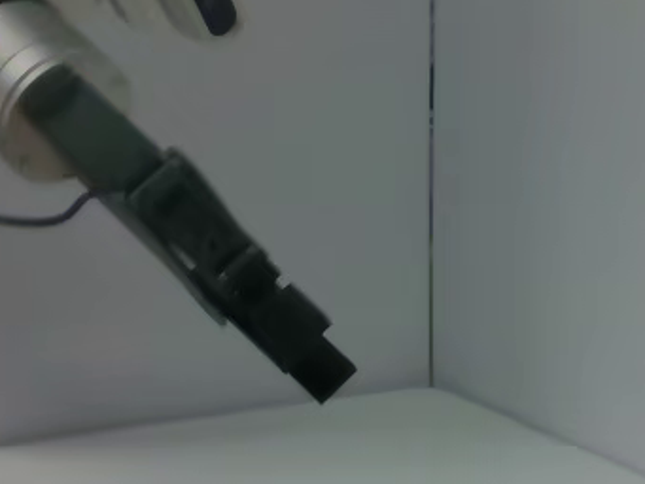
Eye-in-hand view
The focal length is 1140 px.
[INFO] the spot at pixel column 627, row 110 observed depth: 73.1cm
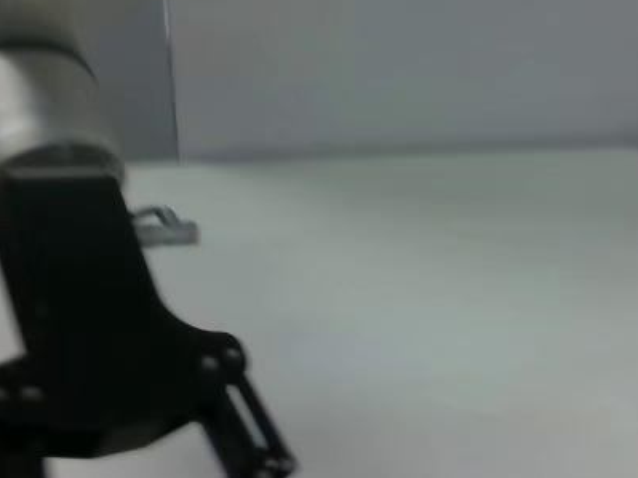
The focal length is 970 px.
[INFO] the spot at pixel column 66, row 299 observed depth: 31.7cm
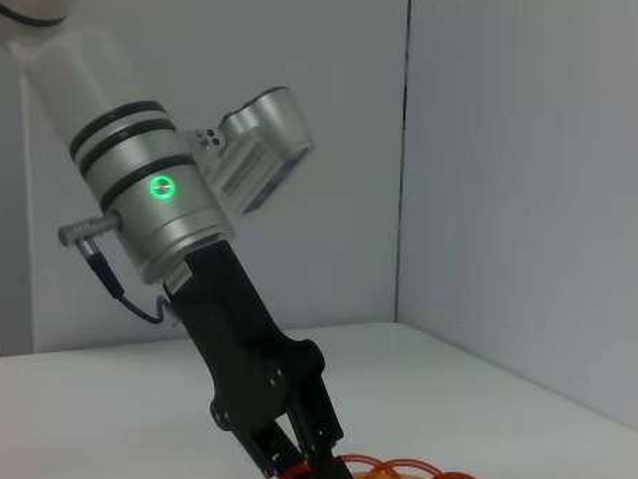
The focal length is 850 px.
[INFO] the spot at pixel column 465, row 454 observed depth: 59.8cm
